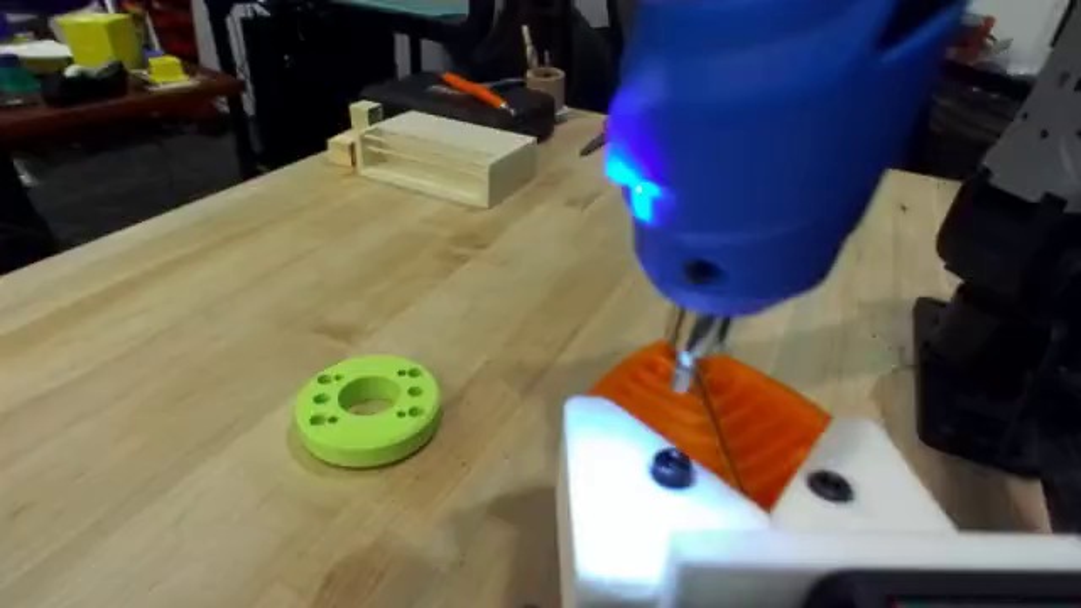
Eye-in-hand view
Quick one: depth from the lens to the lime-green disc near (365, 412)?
about 40 centimeters
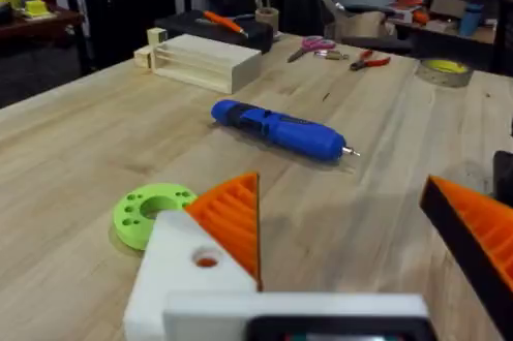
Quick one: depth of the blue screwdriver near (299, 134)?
about 50 centimeters
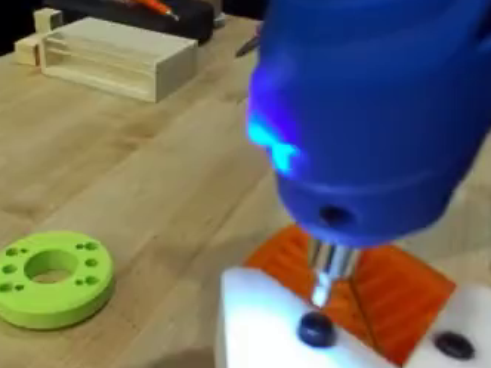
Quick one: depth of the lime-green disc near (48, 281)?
about 40 centimeters
